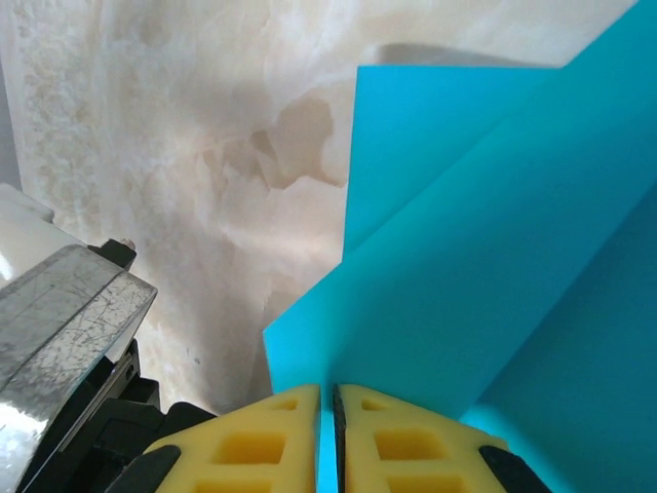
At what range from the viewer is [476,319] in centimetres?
8.1

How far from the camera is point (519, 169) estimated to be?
74 mm

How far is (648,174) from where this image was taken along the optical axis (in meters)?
0.066

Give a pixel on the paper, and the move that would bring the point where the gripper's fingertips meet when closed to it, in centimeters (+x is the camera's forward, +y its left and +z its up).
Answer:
(493,257), offset (-1.5, -3.1, 3.4)

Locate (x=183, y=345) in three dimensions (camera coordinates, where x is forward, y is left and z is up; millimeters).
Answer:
(214, 77, -50)

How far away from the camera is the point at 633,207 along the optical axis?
0.068 meters

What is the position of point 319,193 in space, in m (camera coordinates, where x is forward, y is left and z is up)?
(0.123, 0.003, 0.017)

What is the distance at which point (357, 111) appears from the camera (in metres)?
0.102

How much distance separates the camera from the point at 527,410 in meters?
0.081

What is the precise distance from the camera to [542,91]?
0.234 feet

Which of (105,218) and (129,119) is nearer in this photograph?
(129,119)

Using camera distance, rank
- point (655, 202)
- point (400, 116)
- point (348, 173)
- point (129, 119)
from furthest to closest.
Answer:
1. point (129, 119)
2. point (348, 173)
3. point (400, 116)
4. point (655, 202)

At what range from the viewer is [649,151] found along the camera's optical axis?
66 mm

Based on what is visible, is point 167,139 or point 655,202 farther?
point 167,139

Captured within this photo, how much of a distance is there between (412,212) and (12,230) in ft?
0.304

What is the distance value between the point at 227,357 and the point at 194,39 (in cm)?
13.4

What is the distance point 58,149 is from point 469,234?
1.226 feet

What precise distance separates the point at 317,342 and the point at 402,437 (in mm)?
31
